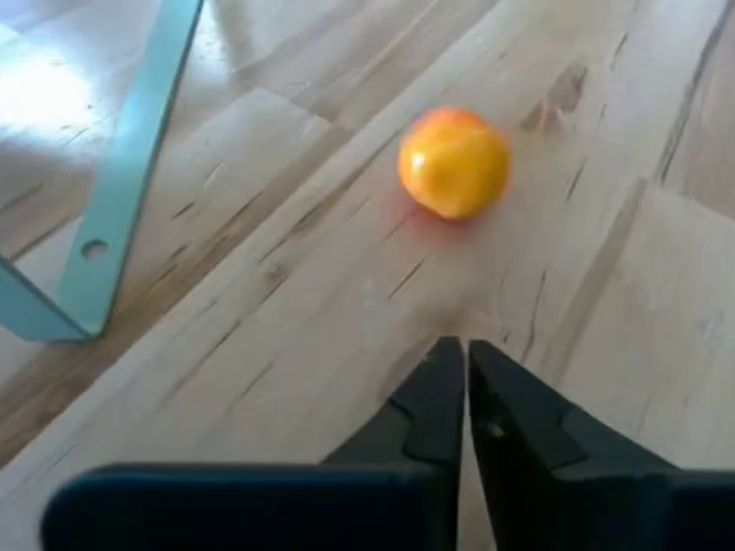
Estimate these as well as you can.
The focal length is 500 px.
Which object, pixel (495, 352) or pixel (68, 107), has more distance to the camera? Pixel (68, 107), it's more distant.
Depth of pixel (244, 164) minus depth of pixel (447, 115)? Around 0.025 metres, I think.
Which has the larger distance to the camera, pixel (461, 84) or pixel (287, 415)? Probably pixel (461, 84).
I want to know how far pixel (359, 72) is from the camera. Roughly 0.188 metres from the viewpoint.
What's the as-the-crow-flies distance from pixel (68, 107) to pixel (359, 72)? Just about 0.100 metres.
